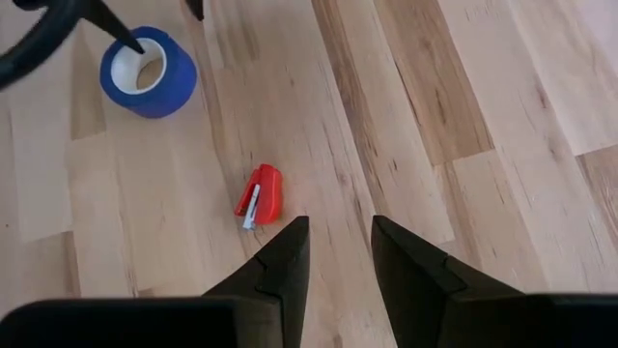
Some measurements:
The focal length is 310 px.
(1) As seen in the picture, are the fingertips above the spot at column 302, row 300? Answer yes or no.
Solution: Yes.
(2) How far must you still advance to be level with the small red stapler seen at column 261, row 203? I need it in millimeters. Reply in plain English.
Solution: Along the gripper's pointing direction, the small red stapler seen at column 261, row 203 lies ahead of the fingertips by 89 millimeters.
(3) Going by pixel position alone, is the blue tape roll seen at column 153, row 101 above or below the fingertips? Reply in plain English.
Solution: The blue tape roll seen at column 153, row 101 appears above the fingertips in the 2D image.
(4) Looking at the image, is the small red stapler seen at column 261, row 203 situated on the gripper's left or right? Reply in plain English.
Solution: With the gripper as reference, the small red stapler seen at column 261, row 203 sits to the left.
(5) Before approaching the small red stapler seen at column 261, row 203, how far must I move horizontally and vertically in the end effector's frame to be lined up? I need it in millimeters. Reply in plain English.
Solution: The alignment correction needed for the small red stapler seen at column 261, row 203 in the gripper's frame is 46 millimeters left and 34 millimeters down.
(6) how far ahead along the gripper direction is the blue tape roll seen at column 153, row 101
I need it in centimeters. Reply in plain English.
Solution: Projected onto the approach axis, the distance from the fingertips to the blue tape roll seen at column 153, row 101 comes to 12.9 centimeters.
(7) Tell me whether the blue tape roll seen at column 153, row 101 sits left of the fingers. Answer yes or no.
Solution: Yes.
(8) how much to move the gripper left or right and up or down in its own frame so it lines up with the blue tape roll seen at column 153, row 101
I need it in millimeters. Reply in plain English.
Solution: To center the blue tape roll seen at column 153, row 101 on the tool axis, the gripper moves 126 millimeters left and 26 millimeters up.
